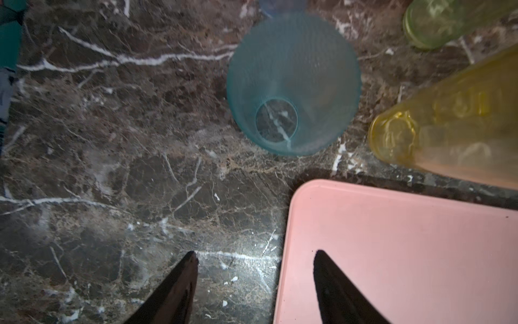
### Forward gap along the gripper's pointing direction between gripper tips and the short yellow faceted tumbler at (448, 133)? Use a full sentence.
Counting only the direction the gripper points, the short yellow faceted tumbler at (448, 133) is ahead of the jaw tips by 4.9cm.

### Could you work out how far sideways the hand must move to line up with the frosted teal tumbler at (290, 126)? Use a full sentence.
For the fingers to line up with the frosted teal tumbler at (290, 126), the hand should shift 4.7cm right.

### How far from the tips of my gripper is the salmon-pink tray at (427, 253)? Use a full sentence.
Measured at the fingertips, my distance to the salmon-pink tray at (427, 253) is 24.1cm.

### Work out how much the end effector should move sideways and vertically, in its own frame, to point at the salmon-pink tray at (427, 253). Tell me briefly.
Go 20.4cm right and 10.2cm down.

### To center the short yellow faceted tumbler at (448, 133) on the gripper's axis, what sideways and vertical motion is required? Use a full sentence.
Pointing the fingers straight at the short yellow faceted tumbler at (448, 133) calls for a shift of 12.8cm right and 4.7cm up.

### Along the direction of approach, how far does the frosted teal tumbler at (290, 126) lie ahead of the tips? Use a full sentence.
The approach-axis offset between the TCP and the frosted teal tumbler at (290, 126) is 15.1cm.

